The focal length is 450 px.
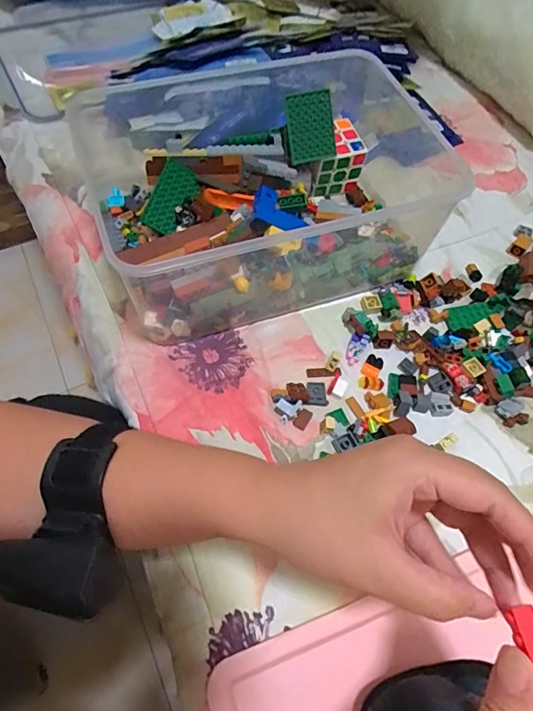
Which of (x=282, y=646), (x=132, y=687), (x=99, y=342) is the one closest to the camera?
(x=282, y=646)

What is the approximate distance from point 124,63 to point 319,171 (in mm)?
352

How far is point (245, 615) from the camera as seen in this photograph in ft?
1.028

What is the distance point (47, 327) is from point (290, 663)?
0.898 metres

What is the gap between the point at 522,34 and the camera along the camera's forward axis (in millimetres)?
543

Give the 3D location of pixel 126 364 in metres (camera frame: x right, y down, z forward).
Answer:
(-0.126, 0.008, 0.405)

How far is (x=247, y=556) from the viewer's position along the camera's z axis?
332mm

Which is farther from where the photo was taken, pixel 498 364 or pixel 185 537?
pixel 498 364

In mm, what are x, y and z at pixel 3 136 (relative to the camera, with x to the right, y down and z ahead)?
(-347, -288, 593)

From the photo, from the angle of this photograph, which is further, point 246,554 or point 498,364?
point 498,364

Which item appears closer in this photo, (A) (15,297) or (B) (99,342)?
(B) (99,342)

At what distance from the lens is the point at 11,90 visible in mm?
602

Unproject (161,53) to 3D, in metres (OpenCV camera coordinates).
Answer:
(-0.144, -0.412, 0.613)

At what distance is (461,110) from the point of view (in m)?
0.607

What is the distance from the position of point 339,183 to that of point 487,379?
271 mm

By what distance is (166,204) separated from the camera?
0.455 metres

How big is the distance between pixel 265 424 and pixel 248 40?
1.855 feet

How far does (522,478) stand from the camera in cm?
36.6

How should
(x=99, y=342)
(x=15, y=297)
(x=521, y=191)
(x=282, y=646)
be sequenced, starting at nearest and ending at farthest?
(x=282, y=646), (x=99, y=342), (x=521, y=191), (x=15, y=297)

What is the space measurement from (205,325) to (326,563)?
0.257 m

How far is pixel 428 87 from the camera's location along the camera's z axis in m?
0.634

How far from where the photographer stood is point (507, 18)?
1.812 feet

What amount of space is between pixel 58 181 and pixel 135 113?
125mm
